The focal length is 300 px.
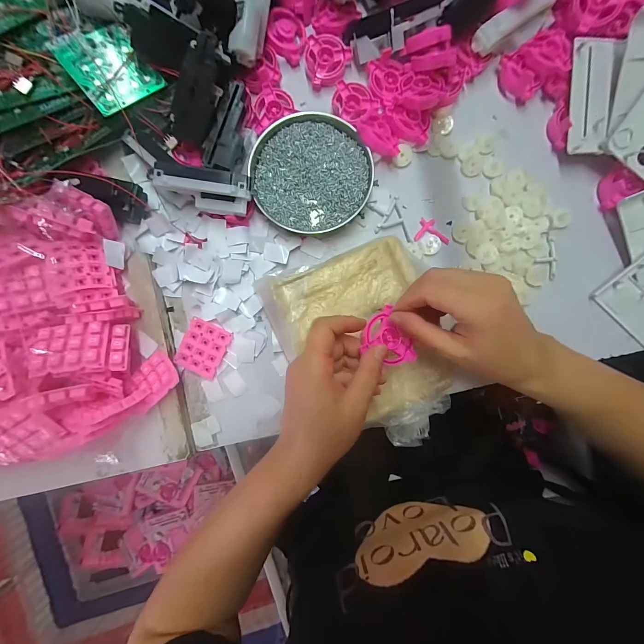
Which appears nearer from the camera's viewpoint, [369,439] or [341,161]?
[341,161]

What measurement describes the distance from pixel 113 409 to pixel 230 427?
119mm

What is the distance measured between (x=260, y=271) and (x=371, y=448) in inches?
11.09

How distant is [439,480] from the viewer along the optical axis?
0.375 m

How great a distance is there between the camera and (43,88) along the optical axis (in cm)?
29.5

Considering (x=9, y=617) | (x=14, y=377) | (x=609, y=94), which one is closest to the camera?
(x=14, y=377)

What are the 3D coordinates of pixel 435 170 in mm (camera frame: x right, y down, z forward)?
(136, -181, 354)

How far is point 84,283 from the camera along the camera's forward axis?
30.1cm

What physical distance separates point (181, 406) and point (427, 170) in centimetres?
39.9

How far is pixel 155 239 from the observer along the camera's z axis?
34.5cm

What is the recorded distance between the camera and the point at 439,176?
1.158 ft

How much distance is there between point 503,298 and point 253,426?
0.938ft

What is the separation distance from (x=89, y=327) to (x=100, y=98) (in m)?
0.225

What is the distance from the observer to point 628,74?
31.0 cm

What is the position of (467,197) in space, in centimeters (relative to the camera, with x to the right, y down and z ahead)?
(17.2, -14.7, 35.0)

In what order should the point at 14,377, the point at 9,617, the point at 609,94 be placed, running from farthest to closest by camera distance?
1. the point at 9,617
2. the point at 609,94
3. the point at 14,377

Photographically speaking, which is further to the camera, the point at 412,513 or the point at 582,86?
the point at 582,86

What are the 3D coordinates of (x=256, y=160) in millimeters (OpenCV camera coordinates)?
(-76, -186, 341)

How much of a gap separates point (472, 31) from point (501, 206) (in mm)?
192

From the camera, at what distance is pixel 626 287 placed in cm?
33.4

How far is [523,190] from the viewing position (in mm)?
342

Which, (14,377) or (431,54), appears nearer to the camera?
(14,377)

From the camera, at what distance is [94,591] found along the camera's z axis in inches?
39.93
